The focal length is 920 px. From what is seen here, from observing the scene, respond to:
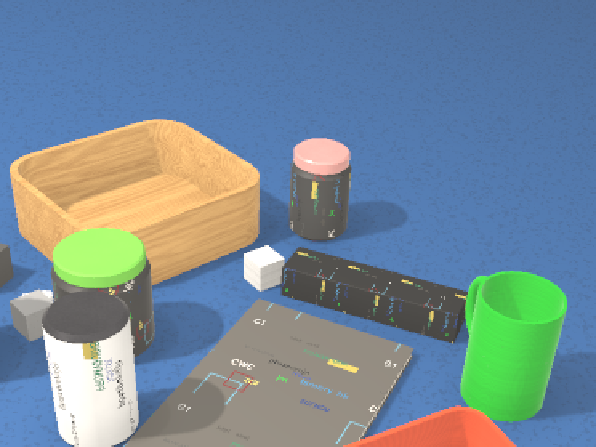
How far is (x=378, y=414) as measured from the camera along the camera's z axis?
2.689ft

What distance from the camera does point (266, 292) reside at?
973 mm

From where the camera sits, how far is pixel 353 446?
2.231ft

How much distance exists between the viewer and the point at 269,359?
0.864 meters

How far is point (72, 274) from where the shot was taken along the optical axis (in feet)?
2.668

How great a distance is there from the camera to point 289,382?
83.7 cm

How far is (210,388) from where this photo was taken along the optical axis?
0.827 meters

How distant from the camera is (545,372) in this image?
79.7 centimetres

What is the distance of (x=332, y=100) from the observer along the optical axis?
1397mm

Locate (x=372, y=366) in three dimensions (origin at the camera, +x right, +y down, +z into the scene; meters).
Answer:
(0.070, 0.134, 0.860)
